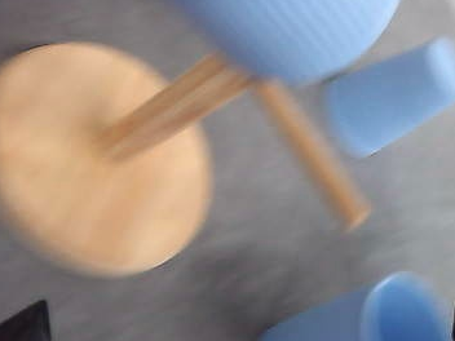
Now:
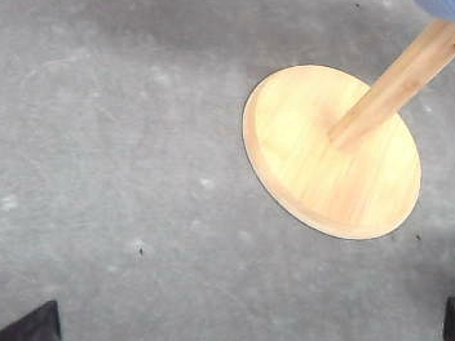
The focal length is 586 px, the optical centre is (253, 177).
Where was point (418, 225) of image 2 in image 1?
[199, 247]
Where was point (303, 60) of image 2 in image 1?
[64, 33]
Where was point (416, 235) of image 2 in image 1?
[197, 260]
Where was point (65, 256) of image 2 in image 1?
out of view
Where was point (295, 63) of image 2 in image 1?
[53, 39]
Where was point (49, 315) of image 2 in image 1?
on the gripper
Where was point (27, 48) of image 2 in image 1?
out of view
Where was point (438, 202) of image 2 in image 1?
[223, 213]
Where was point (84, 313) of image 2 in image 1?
out of view
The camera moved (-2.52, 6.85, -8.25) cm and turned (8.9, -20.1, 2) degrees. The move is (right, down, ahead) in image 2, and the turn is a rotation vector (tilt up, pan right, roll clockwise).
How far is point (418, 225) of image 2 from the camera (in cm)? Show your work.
In image 1: (199, 247)
Lens distortion: small
Without the rotation = (199, 247) rotated by (-8.9, 20.1, -2) degrees = (415, 345)
Parallax in y = 345 − 225 = 120 px
Pixels from centre = 345 − 177 = 168 px
Depth = (focal length × move down − pixels from centre × move ahead) / parallax = (586 × 6.85 − 168 × (-8.25)) / 120 = (4014.1 − (-1386)) / 120 = 5400.1 / 120 = 45.0 cm
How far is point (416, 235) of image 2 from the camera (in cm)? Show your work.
In image 1: (197, 260)
Lens distortion: small
Without the rotation = (197, 260) rotated by (-8.9, 20.1, -2) degrees = (413, 359)
Parallax in y = 359 − 235 = 124 px
Pixels from centre = 359 − 177 = 182 px
Depth = (focal length × move down − pixels from centre × move ahead) / parallax = (586 × 6.85 − 182 × (-8.25)) / 124 = (4014.1 − (-1501.5)) / 124 = 5515.6 / 124 = 44.5 cm
